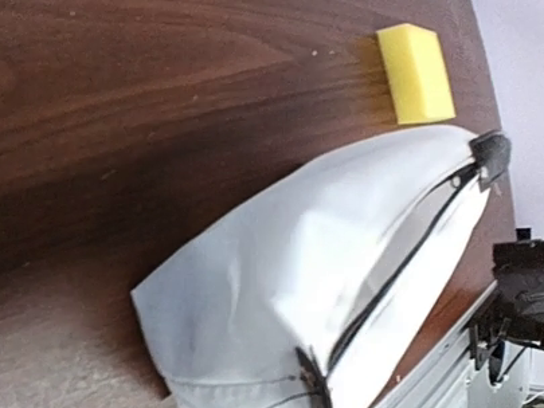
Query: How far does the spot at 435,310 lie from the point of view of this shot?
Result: approx. 41.9 centimetres
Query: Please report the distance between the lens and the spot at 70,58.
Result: approx. 18.7 centimetres
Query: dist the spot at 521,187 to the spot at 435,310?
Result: approx. 40.0 centimetres
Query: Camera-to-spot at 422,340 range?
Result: approx. 39.6 centimetres
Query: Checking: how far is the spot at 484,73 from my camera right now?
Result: approx. 60.6 centimetres
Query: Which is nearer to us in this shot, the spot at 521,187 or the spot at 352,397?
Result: the spot at 352,397
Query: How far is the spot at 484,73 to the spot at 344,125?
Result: approx. 40.5 centimetres
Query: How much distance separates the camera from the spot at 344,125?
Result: approx. 32.9 centimetres
